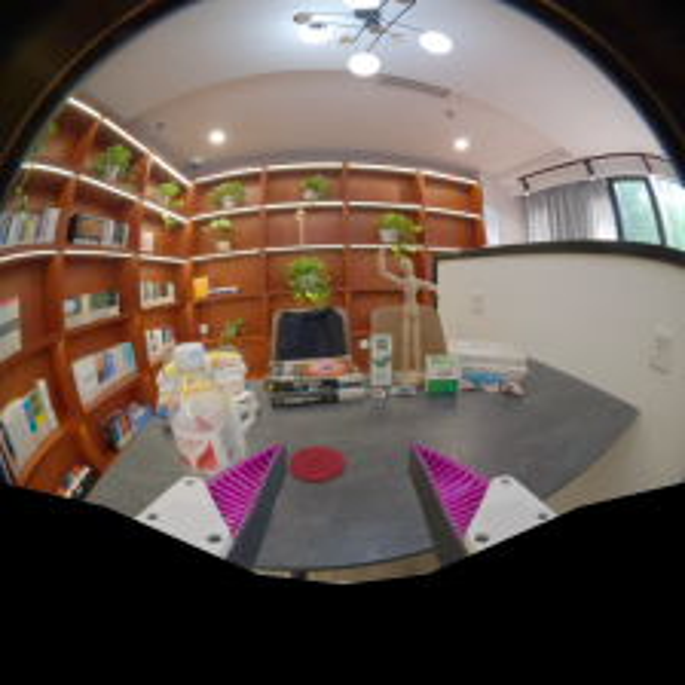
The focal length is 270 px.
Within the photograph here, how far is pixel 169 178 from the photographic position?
1.79 m

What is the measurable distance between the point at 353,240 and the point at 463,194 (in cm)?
152.5

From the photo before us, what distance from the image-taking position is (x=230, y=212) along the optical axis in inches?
87.34

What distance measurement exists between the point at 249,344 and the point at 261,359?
0.662 ft

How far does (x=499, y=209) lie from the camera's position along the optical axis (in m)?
2.45

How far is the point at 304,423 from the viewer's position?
1.676 feet

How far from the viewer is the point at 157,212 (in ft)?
5.48

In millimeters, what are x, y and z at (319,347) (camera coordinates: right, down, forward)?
(-107, 25, 1198)

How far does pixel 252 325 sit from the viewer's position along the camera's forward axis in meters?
2.64

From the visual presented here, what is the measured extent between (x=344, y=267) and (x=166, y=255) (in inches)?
66.16

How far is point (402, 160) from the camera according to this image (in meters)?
2.32

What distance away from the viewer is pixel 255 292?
256.5cm

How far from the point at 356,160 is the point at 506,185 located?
1866 mm

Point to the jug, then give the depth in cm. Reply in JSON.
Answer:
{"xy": [203, 402], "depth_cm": 21.0}

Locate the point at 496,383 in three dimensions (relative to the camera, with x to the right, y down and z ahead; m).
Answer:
(0.401, 0.110, 0.612)

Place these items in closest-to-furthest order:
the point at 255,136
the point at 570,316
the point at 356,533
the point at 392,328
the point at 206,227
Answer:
the point at 356,533
the point at 570,316
the point at 392,328
the point at 255,136
the point at 206,227

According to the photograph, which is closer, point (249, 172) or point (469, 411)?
point (469, 411)

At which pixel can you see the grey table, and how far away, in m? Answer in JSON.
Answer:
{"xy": [460, 444], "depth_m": 0.401}
